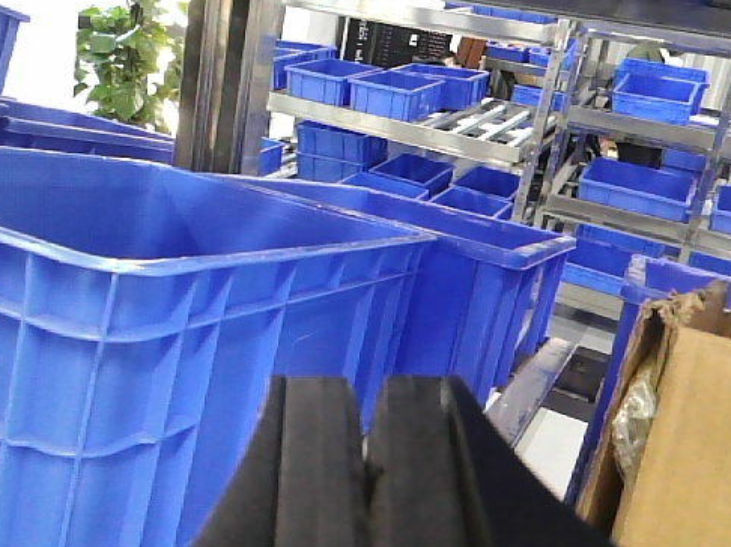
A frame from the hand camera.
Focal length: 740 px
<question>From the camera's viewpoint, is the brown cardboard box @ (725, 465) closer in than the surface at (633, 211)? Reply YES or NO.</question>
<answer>YES</answer>
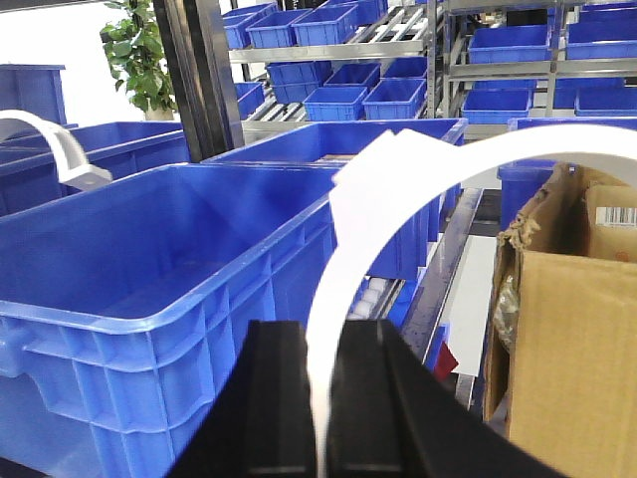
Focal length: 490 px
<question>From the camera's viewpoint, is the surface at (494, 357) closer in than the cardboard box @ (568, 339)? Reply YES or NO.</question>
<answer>NO</answer>
